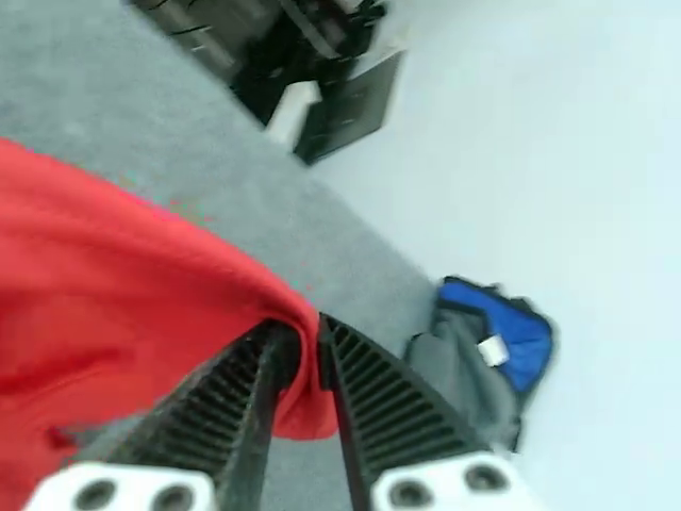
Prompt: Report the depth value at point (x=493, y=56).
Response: ~72.8 cm

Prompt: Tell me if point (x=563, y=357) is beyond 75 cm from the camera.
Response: no

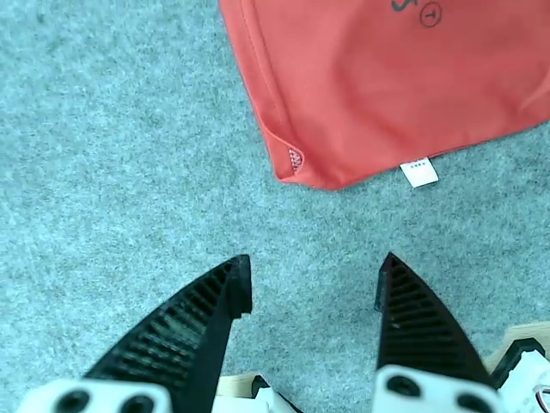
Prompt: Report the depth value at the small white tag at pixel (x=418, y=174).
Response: ~21.9 cm

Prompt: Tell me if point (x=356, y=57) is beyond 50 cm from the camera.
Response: no

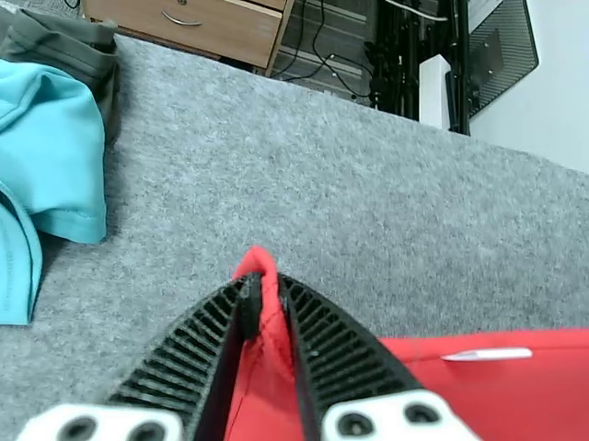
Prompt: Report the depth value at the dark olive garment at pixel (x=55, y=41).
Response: ~25.5 cm

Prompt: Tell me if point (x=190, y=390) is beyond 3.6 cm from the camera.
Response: yes

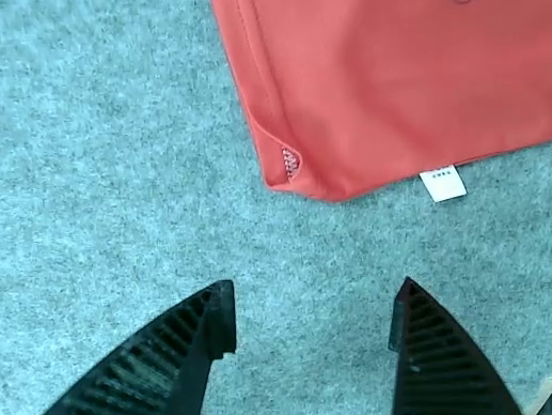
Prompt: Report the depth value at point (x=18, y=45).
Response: ~19.9 cm

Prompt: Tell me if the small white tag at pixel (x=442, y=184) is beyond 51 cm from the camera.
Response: no

